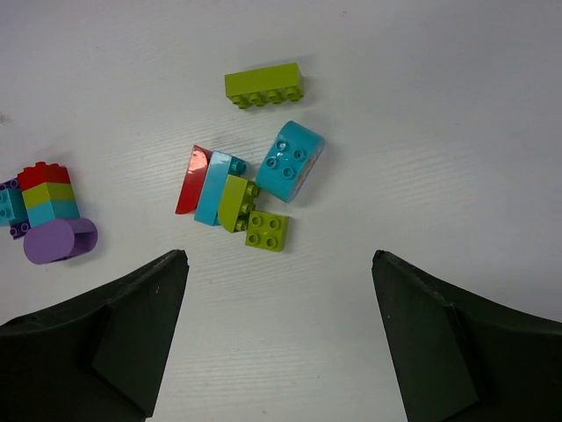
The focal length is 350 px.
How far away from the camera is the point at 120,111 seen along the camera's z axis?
35.2 centimetres

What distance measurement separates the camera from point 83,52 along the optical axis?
0.362 meters

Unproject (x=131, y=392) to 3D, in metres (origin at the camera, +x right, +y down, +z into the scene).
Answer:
(-0.042, 0.052, 0.097)

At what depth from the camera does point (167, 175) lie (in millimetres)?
340

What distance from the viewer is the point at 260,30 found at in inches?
12.51

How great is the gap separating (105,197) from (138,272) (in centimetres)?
27.7

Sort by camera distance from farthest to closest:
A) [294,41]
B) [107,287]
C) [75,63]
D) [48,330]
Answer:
[75,63] > [294,41] > [107,287] > [48,330]

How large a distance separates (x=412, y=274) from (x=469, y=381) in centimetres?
4.1

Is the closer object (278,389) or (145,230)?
(278,389)

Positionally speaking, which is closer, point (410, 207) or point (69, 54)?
point (410, 207)

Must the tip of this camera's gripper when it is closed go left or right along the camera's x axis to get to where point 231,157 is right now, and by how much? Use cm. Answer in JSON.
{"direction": "left", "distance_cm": 3.9}

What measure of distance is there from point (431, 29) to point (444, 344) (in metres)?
0.284

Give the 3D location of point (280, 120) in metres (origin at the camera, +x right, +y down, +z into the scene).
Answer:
(0.002, -0.081, 0.314)

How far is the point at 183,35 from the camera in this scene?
0.335 metres

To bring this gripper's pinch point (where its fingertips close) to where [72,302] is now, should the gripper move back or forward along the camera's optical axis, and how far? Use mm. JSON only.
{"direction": "back", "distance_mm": 59}

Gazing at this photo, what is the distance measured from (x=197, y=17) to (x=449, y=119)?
0.251 m

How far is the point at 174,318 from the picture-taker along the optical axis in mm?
136

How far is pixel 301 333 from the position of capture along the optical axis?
0.310 m

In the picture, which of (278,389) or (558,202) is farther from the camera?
(278,389)

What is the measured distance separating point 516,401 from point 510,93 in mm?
282

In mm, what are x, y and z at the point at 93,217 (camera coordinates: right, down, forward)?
(-193, 8, 360)

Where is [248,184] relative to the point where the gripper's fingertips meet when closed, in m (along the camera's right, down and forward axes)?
(-0.024, -0.042, 0.142)

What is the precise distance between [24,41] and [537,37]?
1.643 ft

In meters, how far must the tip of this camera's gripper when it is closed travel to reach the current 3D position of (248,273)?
0.178

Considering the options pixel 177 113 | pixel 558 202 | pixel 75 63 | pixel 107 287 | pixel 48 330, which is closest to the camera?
pixel 48 330

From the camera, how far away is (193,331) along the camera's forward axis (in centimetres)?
33.4

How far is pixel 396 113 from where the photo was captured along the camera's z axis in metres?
0.291
